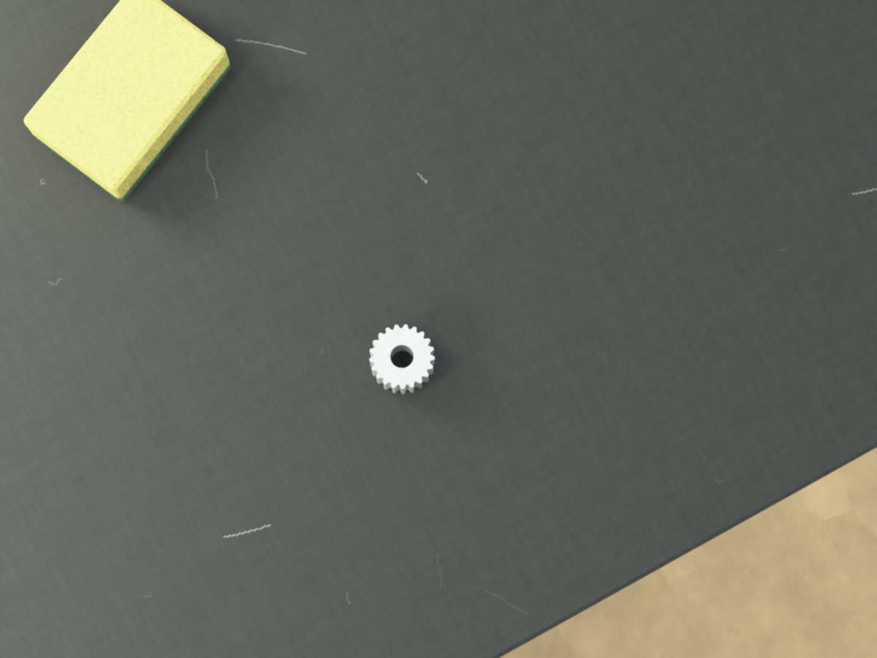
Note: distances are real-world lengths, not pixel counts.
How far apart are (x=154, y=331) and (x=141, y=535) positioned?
0.099m

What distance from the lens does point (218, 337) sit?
989 mm

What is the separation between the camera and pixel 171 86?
980mm

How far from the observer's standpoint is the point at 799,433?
983 millimetres

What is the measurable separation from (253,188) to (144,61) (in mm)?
81

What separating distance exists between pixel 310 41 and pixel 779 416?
296 millimetres

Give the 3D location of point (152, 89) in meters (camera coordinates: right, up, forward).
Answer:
(-0.138, 0.115, 0.980)

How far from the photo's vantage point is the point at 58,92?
0.979 meters

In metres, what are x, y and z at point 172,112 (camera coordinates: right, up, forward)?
(-0.128, 0.104, 0.978)

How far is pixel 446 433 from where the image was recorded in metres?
0.982

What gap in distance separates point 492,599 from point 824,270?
22.9 centimetres

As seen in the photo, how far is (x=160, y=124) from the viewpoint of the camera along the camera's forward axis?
3.205 ft

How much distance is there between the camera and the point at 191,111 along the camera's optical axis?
3.275ft

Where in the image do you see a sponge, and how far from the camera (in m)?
(128, 93), 0.979 m

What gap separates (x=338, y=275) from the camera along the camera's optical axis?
3.263 feet
